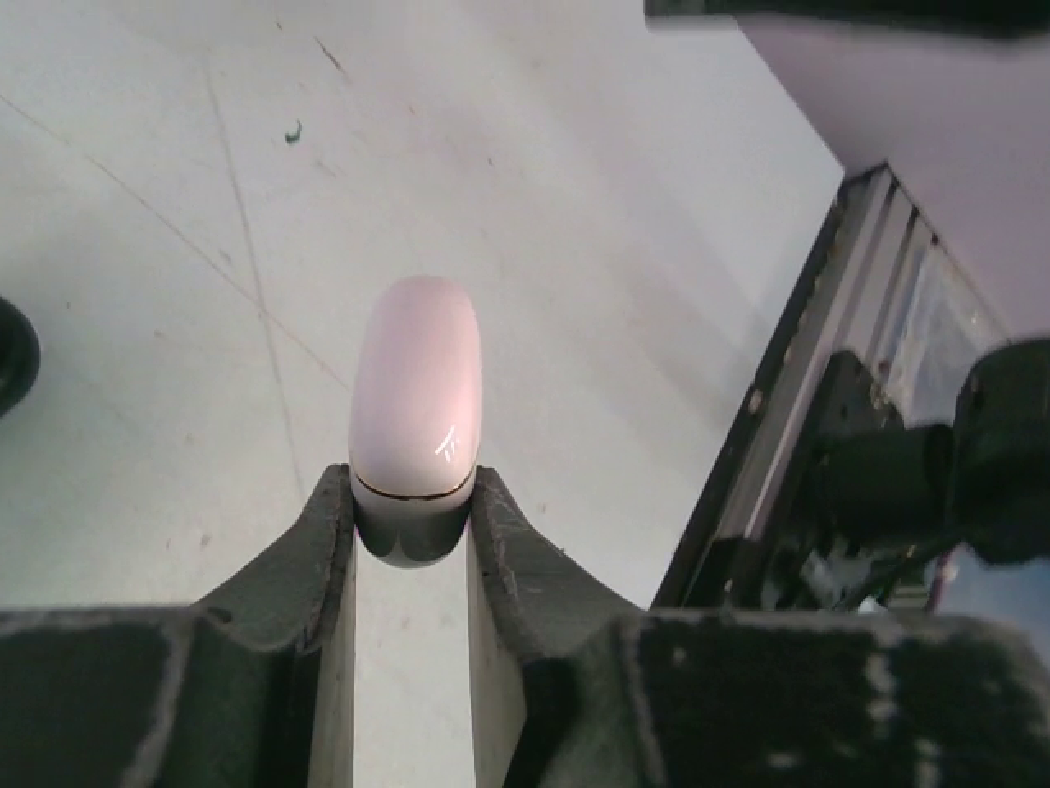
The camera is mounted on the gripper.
the white pill-shaped charging case at (x=415, y=394) aperture needed: 0.022 meters
the white pill-shaped charging case at (x=415, y=394) major axis length: 0.055 meters
